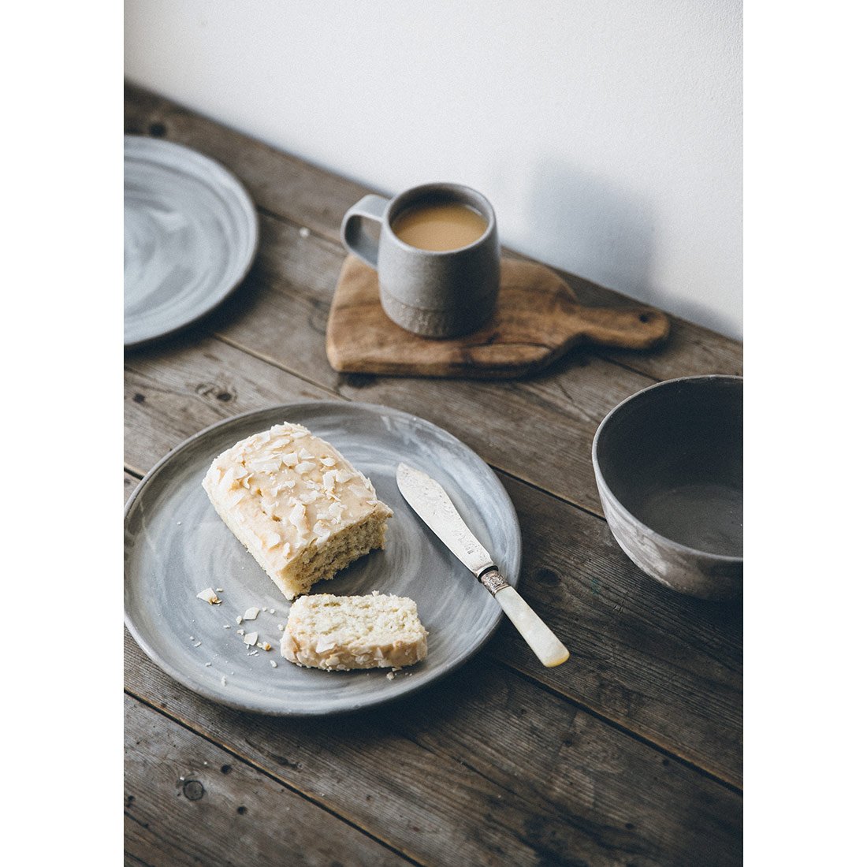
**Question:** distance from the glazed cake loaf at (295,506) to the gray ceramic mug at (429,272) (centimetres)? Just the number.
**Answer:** 20.9

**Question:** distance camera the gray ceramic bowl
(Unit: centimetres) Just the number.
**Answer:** 99.3

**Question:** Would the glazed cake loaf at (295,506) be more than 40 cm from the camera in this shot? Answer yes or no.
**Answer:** Yes

